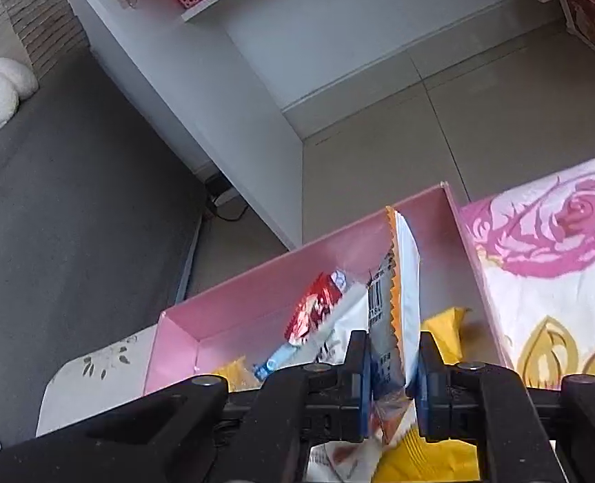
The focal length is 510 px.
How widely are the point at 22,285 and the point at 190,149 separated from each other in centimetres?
63.7

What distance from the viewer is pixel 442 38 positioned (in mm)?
1083

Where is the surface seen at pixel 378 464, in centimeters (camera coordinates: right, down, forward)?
(3.5, 10.5, 22.4)

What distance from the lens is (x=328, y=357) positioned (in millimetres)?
232

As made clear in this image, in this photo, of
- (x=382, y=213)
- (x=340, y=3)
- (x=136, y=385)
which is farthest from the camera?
(x=340, y=3)

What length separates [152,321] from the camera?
2.999 ft

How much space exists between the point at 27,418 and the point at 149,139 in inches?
27.29

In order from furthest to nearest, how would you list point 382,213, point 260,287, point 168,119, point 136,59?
point 168,119 > point 136,59 > point 260,287 > point 382,213

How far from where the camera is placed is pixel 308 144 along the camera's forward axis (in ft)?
4.12

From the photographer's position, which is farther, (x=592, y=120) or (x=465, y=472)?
(x=592, y=120)

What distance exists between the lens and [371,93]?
1183 mm

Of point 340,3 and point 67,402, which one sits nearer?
point 67,402

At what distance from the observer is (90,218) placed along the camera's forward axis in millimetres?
864

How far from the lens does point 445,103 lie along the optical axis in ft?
3.42

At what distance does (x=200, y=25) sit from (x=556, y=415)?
1.03 metres

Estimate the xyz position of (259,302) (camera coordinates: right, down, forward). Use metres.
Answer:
(-0.030, 0.047, 0.398)

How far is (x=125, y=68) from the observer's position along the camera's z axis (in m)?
1.08

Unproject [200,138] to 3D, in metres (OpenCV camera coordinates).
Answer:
(-0.159, -0.163, 0.807)

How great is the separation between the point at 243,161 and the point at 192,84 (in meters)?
0.17

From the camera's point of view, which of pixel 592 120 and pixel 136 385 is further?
pixel 592 120

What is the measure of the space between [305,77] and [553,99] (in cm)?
57.5

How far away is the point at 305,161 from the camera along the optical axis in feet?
3.94

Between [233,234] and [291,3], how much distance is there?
527mm
